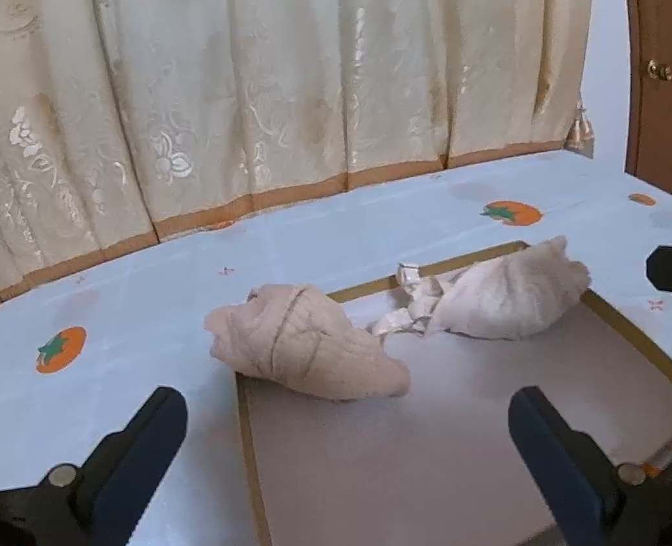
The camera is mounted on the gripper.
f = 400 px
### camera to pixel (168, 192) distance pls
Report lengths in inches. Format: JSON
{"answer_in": 21.5}

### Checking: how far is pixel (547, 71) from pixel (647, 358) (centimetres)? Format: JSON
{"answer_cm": 59.6}

